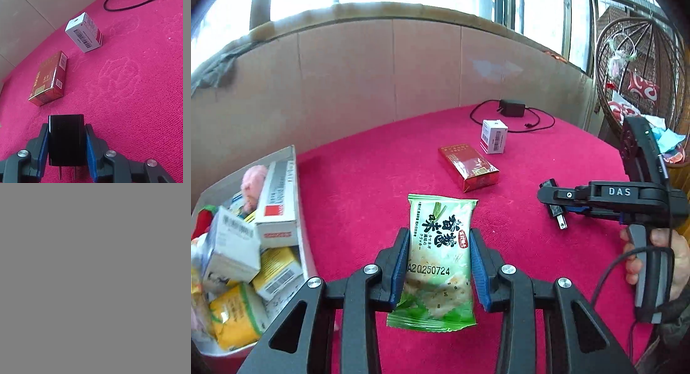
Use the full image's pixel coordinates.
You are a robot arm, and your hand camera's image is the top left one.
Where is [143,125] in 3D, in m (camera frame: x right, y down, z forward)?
(0.043, 0.027, 0.107)

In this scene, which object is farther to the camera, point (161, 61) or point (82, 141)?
point (161, 61)

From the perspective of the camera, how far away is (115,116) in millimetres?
127

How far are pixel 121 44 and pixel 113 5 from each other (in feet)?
0.52

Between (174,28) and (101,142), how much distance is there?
15.8cm

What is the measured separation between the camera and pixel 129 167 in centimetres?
7.2

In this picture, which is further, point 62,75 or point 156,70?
point 62,75

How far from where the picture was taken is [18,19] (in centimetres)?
33.4

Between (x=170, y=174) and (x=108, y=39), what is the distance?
0.19m

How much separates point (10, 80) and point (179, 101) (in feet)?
1.43

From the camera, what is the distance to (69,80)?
0.20 metres

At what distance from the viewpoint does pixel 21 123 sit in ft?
0.68

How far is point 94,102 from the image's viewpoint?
15.0cm

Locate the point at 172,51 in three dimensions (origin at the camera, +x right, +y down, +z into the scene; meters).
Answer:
(0.089, -0.042, 0.125)

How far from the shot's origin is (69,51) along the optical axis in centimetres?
25.2

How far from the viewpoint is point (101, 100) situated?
146 mm

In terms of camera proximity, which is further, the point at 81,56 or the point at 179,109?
the point at 81,56
